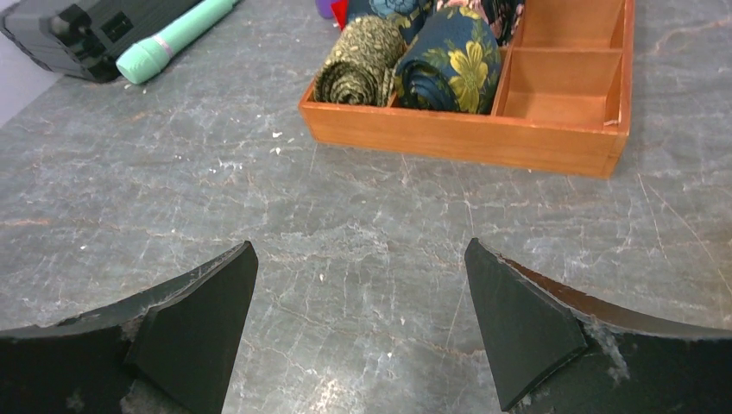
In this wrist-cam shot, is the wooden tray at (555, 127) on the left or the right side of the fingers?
Right.
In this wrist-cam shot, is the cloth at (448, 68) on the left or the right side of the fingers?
Right.
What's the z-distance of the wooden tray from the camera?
10.2 inches.
